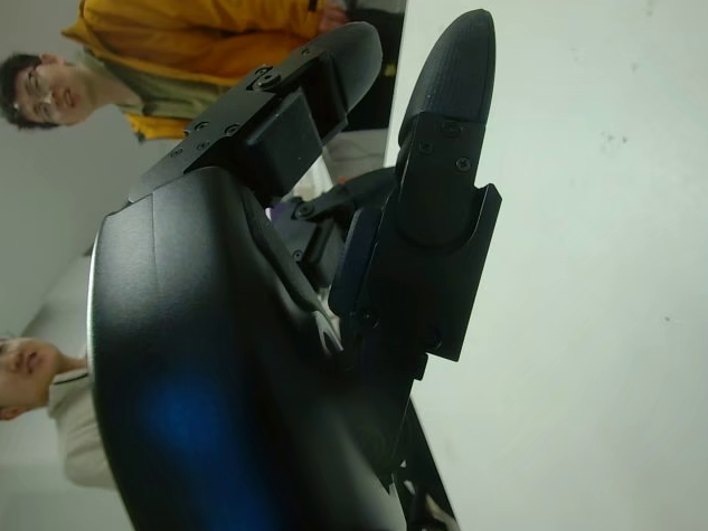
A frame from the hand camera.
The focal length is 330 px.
What is the depth value of point 696,369?
Around 19.5 cm.
What's the camera depth reading for point 525,248?
Around 32.5 cm.
whats closer to the camera point 553,299 or point 676,45
Point 676,45.
Estimate the real-world distance between point 525,248 and point 696,369.
Around 15.6 cm.
how far is point 553,299 from point 579,512 in real life
Estimated: 17.8 cm.
Measure how far point 640,202 and point 676,45 are from each other.
About 9.2 cm apart.
